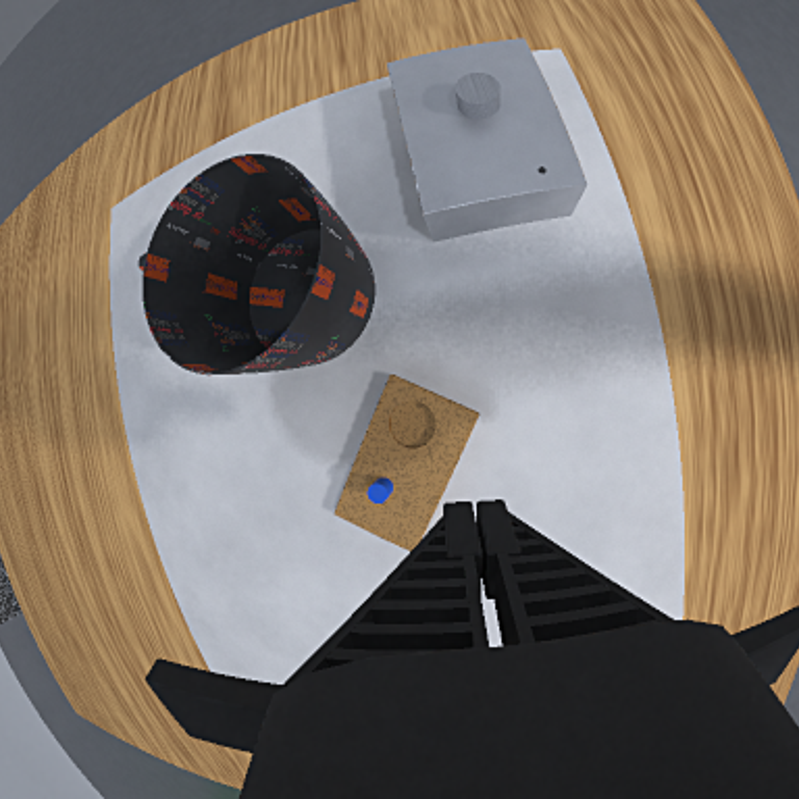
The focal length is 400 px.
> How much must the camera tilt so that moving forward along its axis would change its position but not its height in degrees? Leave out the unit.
77
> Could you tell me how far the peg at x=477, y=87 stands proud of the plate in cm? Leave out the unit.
1.4
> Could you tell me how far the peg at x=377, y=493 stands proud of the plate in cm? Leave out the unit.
1.4
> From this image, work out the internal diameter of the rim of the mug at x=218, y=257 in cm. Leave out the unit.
9.4
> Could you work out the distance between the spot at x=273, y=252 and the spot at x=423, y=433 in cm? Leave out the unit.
14.8
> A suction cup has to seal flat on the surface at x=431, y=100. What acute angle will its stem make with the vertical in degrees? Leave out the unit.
0
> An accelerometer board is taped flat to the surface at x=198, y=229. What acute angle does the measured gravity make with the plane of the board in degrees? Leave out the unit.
2
